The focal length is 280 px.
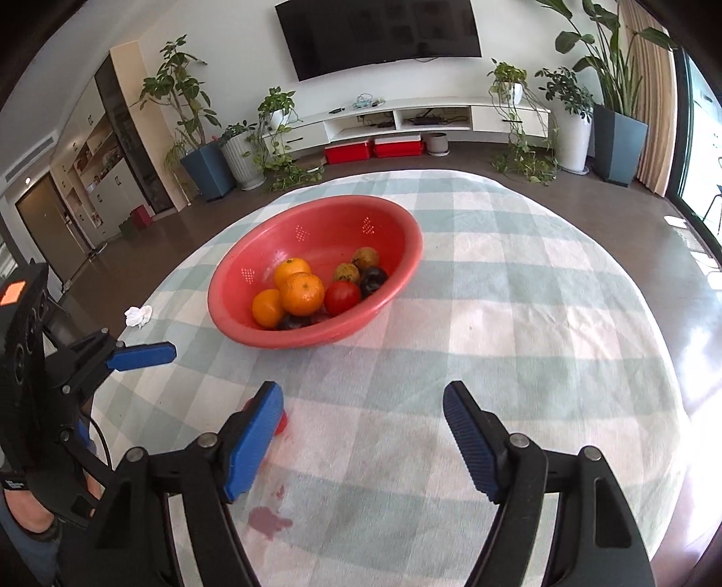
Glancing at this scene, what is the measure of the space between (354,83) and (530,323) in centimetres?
218.1

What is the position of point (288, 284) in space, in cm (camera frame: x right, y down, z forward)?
(-6.0, -2.4, 21.9)

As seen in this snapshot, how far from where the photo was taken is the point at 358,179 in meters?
0.456

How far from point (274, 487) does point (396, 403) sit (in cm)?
10.6

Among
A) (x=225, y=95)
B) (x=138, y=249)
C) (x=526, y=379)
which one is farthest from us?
(x=138, y=249)

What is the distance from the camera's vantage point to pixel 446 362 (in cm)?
19.7

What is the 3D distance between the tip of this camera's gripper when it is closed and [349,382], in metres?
0.076

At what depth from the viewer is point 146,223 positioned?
2.541m

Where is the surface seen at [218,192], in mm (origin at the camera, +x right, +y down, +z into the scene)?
(-1317, -1114, 2116)

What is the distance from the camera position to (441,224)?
0.315m

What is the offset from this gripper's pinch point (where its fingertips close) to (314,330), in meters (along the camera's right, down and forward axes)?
(-0.031, -0.026, 0.041)

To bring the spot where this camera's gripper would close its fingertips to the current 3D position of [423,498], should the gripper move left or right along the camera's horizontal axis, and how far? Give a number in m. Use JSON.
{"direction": "right", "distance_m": 0.036}

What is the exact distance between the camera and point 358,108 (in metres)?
1.560

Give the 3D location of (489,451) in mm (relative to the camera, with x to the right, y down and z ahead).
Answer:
(39, 42, 70)

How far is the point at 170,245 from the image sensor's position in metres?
1.861

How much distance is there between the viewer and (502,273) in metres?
0.241

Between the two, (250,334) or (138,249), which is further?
(138,249)

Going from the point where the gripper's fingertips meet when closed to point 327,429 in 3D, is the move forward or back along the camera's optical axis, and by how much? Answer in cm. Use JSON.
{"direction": "forward", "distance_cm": 5.3}

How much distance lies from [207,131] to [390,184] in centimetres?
255.3

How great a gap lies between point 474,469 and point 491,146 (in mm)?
2322

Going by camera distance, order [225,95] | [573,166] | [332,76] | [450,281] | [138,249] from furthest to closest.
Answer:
[138,249], [225,95], [332,76], [573,166], [450,281]

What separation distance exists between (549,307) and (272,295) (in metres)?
0.249

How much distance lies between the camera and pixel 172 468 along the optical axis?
6.1 centimetres

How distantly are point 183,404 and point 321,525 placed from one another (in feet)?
0.574

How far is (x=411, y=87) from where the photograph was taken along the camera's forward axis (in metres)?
1.488

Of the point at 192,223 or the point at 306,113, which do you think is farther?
the point at 192,223

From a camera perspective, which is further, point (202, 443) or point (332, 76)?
point (332, 76)
